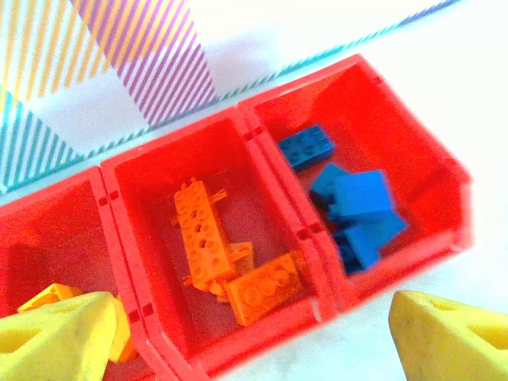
(1) Forward distance along the gripper's pointing direction, fingertips to the orange lego at (263, 289)? Measure in mm.
Solution: The gripper's remaining advance to be level with the orange lego at (263, 289) is 113 millimetres.
(2) Can you see if the orange lego at (263, 289) is left of the fingertips?
Solution: nope
